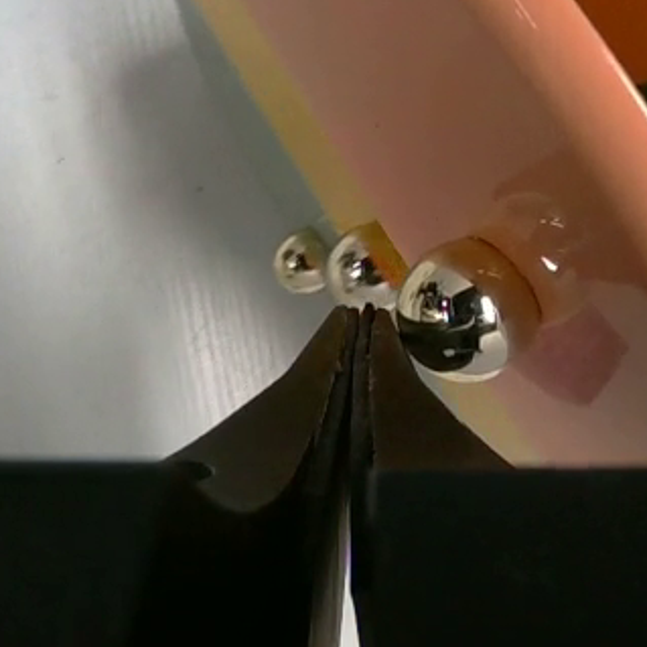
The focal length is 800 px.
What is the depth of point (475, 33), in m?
0.098
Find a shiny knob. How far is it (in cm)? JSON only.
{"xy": [467, 311], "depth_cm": 12.1}
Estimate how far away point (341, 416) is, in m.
0.095
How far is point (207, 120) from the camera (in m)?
0.322
